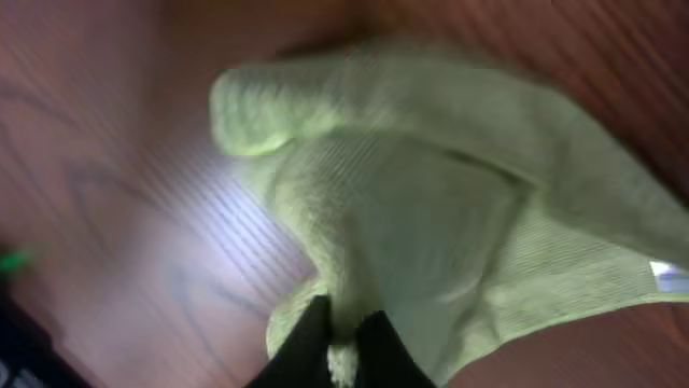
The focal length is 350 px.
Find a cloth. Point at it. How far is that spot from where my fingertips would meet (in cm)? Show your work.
Where the fingertips would meet: pixel (340, 320), depth ≈ 9.5 cm
Cloth: pixel (479, 220), depth ≈ 20.0 cm
Forward = object depth − fingertip depth = 20.0 − 9.5 = 10.5 cm
Right of the fingertips ≈ 7.9 cm
Down from the fingertips ≈ -1.9 cm
Total distance = √(forward² + right² + down²) = √(10.5² + 7.9² + (-1.9)²) = 13.3 cm
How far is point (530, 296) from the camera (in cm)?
21.0
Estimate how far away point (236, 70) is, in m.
0.217
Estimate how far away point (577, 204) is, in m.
0.189
